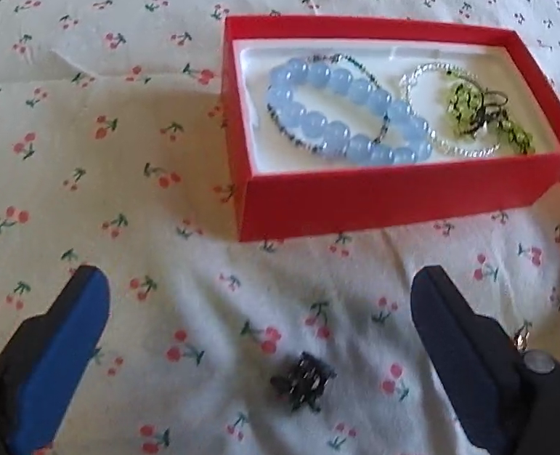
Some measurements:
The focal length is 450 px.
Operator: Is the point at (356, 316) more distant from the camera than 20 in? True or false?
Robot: false
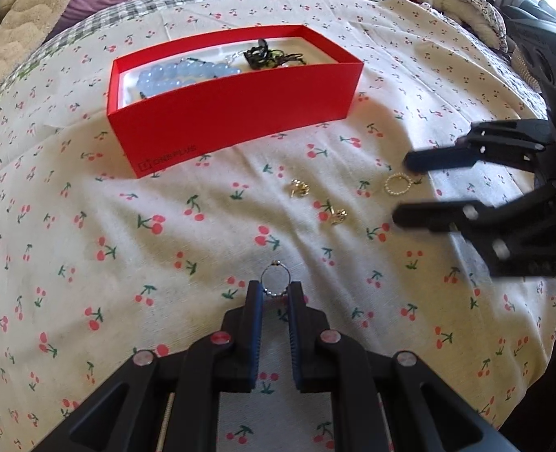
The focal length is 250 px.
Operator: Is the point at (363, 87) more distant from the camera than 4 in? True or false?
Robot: true
